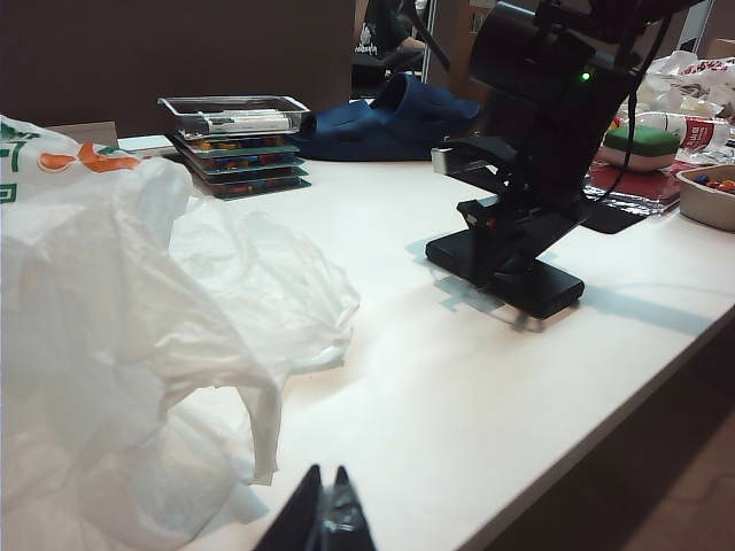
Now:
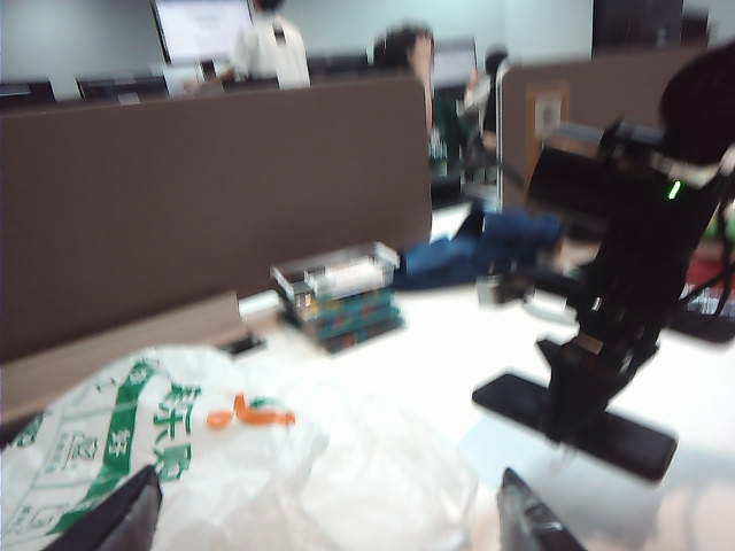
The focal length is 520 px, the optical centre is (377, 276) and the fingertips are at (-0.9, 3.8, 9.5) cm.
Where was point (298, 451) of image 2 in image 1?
[147, 175]
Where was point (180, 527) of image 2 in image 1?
out of view
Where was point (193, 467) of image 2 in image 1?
[17, 204]
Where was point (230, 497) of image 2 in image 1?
[55, 220]
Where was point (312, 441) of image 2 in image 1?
[167, 170]
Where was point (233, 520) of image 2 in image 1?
[53, 237]
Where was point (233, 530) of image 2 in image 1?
[52, 249]
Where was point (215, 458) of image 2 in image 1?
[46, 199]
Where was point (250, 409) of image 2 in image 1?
[99, 155]
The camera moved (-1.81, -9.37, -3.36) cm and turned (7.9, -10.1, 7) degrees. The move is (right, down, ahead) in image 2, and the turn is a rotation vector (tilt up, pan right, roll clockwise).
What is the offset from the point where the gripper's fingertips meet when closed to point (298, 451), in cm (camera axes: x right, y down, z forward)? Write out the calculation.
In image 1: (147, 175)
Lens distortion: small
Corrected for the turn = (147, 175) rotated by (-7.9, 10.1, -7) degrees = (246, 273)
Parallax in y = 273 - 451 = -178 px
Pixels from centre = 273 - 276 = -3 px
Depth = (focal length * move down - pixels from centre * move ahead) / parallax = (520 * (-9.37) - (-3) * (-3.36)) / (-178) = (-4872.4 - 10.08) / (-178) = -4882.48 / (-178) = 27.4 cm
Right of the camera = (x - centre x) * depth / focal length = (298 - 377) * 27.4 / 520 = -4.2 cm
Down from the camera = (y - centre y) * depth / focal length = (451 - 276) * 27.4 / 520 = 9.2 cm
From the fingertips = (right, down, depth) - fingertips = (-4.2, 9.2, 27.4) - (-0.9, 3.8, 9.5) = (-3.3, 5.4, 17.9) cm
Would the fingertips close on that exact spot? no
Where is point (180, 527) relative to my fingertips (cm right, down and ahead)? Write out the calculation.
In image 1: out of view, so can't triangulate
Depth by eye ≈ 27.1 cm
Right of the camera = (x - centre x) * depth / focal length = (180 - 377) * 27.1 / 520 = -10.3 cm
Down from the camera = (y - centre y) * depth / focal length = (527 - 276) * 27.1 / 520 = 13.1 cm
From the fingertips = (right, down, depth) - fingertips = (-10.3, 13.1, 27.1) - (-0.9, 3.8, 9.5) = (-9.4, 9.3, 17.6) cm
Would the fingertips close on that exact spot? no
